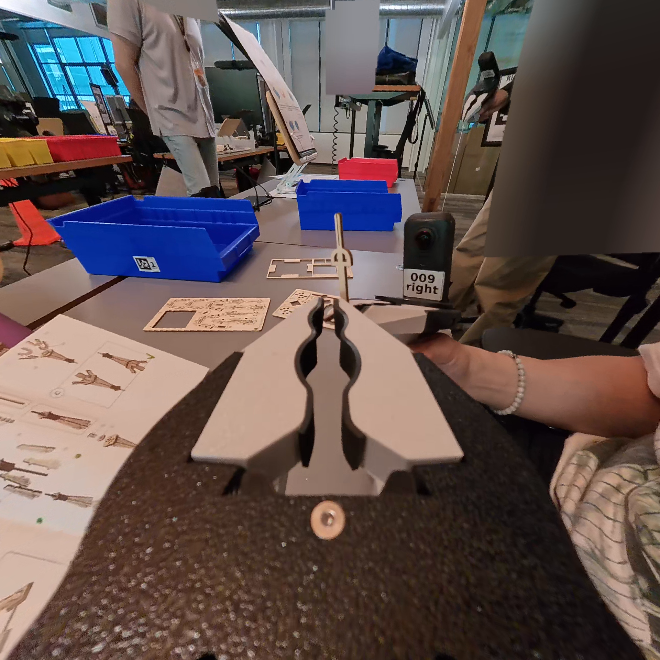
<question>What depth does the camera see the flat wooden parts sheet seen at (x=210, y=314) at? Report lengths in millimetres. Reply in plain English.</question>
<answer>Estimated at 424 millimetres.</answer>
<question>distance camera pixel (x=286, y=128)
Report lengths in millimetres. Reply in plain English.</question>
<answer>Somewhere near 971 millimetres.</answer>
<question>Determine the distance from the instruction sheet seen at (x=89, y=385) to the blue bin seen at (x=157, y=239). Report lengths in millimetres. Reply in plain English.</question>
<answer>Approximately 291 millimetres.</answer>
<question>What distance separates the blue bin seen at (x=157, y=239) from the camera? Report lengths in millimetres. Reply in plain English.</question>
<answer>The depth is 462 millimetres.</answer>
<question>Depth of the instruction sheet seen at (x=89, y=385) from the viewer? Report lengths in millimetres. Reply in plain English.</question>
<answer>The camera is 263 millimetres from the instruction sheet seen at (x=89, y=385).</answer>
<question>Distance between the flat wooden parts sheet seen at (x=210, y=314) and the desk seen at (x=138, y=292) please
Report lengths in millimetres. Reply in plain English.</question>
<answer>About 163 millimetres.</answer>
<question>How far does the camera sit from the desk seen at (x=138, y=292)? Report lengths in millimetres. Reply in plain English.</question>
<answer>It's 477 millimetres away.</answer>
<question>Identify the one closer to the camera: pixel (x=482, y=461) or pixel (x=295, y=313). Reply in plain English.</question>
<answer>That's pixel (x=482, y=461).</answer>
